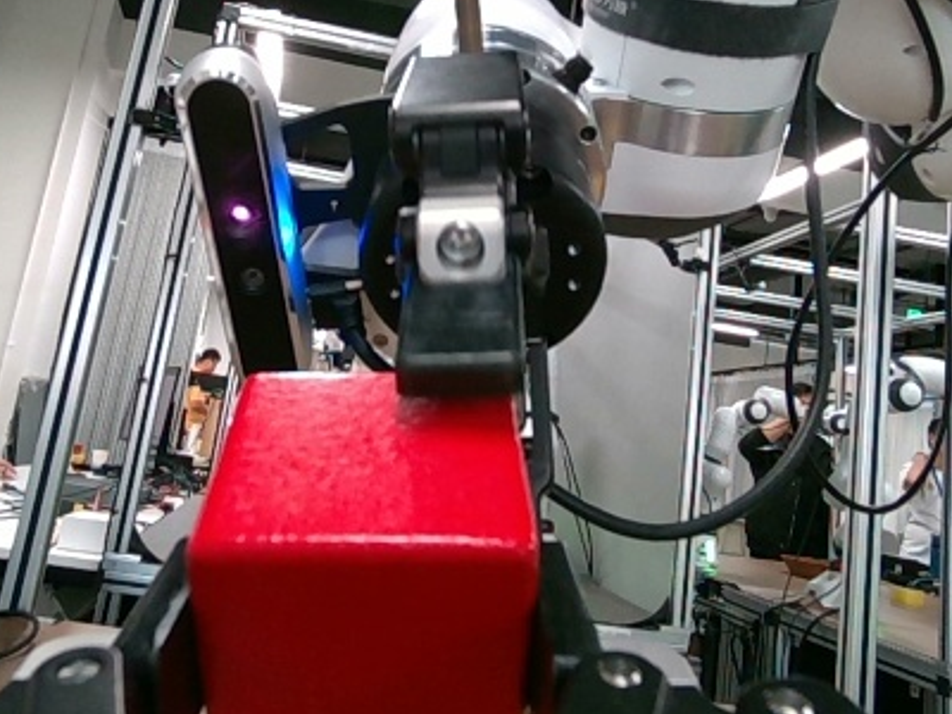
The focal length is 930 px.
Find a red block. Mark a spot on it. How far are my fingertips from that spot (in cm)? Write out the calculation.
Where the fingertips would meet: pixel (371, 587), depth: about 16.4 cm
Red block: pixel (365, 539), depth: about 12.2 cm
Ahead = object depth - fingertip depth = 12.2 - 16.4 = -4.2 cm
Right of the fingertips: about 0.2 cm
Down from the fingertips: about -2.2 cm
Straight-line distance = sqrt(ahead^2 + right^2 + down^2) = sqrt((-4.2)^2 + 0.2^2 + (-2.2)^2) = 4.7 cm
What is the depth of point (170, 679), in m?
0.13
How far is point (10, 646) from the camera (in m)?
1.03
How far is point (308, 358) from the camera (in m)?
0.26
